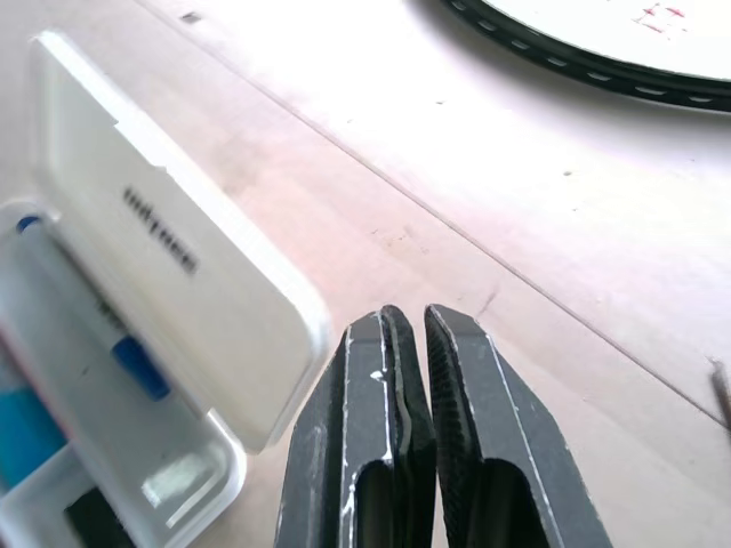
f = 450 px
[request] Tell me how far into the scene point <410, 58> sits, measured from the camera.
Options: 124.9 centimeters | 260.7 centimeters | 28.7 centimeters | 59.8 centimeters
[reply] 28.7 centimeters
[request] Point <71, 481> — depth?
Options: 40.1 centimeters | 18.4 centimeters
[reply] 18.4 centimeters
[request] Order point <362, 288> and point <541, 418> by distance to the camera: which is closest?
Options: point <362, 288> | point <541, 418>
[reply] point <541, 418>
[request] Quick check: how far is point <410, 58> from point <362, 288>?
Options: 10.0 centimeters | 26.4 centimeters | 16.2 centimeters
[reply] 16.2 centimeters
